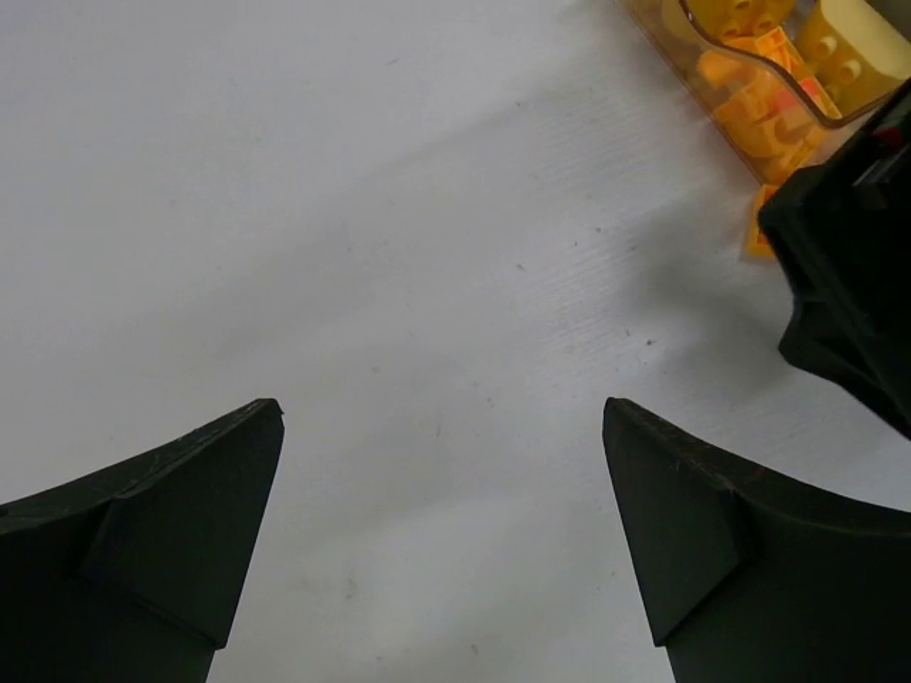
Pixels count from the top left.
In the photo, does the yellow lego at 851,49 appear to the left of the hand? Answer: No
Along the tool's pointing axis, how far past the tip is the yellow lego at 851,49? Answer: 0.175 m
